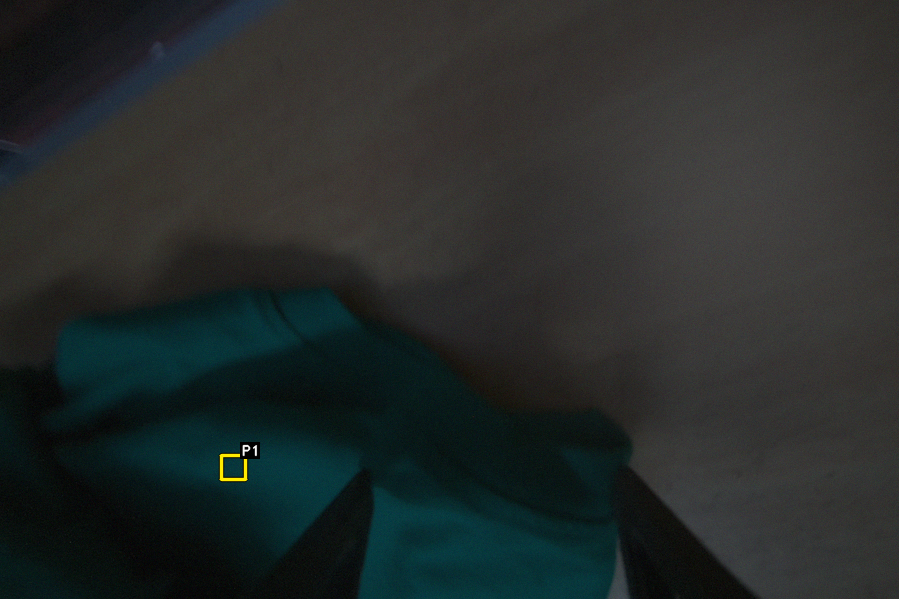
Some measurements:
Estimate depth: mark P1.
It's 11.9 centimetres away.
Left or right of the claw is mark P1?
left
